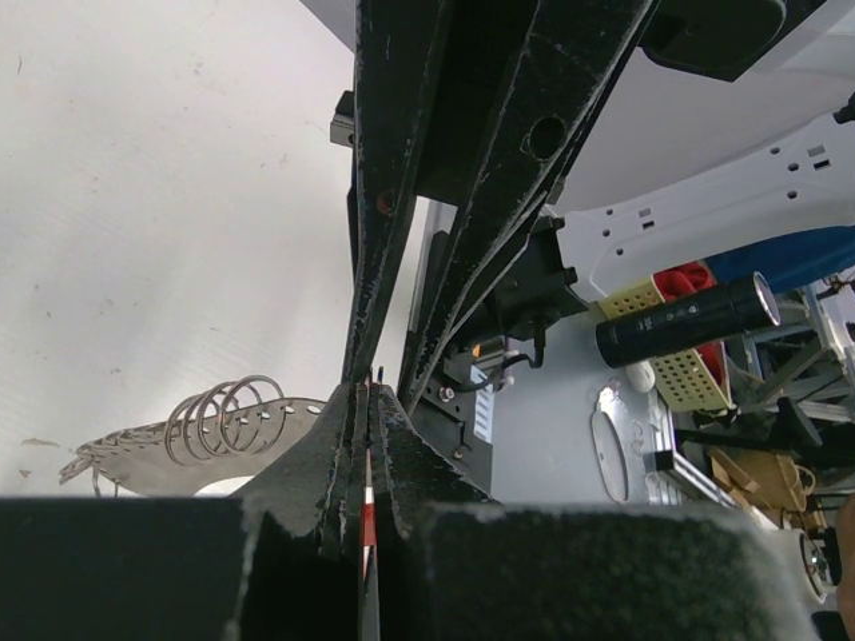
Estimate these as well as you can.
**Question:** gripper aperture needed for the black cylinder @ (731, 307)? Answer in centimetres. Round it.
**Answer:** approximately 6 cm

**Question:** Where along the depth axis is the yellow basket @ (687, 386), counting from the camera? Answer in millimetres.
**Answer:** approximately 906 mm

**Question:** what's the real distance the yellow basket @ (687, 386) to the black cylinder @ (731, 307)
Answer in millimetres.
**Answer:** approximately 245 mm

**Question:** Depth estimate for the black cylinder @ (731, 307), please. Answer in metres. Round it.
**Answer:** approximately 0.70 m

